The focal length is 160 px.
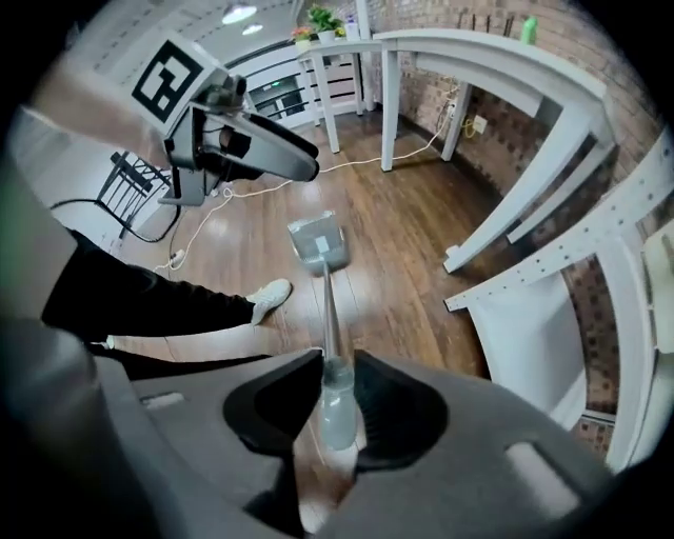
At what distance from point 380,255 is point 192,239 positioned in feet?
4.65

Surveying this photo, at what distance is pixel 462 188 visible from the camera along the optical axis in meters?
0.79

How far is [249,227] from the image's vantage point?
35.95 inches

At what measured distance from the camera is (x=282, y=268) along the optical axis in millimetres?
772

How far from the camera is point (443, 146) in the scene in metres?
0.89

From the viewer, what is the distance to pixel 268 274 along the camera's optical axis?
77.5 cm

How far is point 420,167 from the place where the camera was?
2.941 feet

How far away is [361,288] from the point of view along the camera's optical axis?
2.227ft

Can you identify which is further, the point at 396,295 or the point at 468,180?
the point at 468,180

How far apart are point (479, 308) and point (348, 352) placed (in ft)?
1.64

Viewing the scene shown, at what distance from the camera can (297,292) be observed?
718 millimetres

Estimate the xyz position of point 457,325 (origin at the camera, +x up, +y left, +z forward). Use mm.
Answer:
(-239, -496, 557)

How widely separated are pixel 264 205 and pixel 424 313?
1102mm

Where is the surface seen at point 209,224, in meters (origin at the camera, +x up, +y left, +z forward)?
(0.344, 1.014, 1.016)

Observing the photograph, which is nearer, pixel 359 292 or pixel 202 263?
pixel 359 292

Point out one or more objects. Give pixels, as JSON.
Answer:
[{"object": "pan", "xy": [319, 243]}]

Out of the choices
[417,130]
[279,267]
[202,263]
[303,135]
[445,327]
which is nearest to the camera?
[445,327]

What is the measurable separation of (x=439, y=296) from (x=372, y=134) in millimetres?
1399
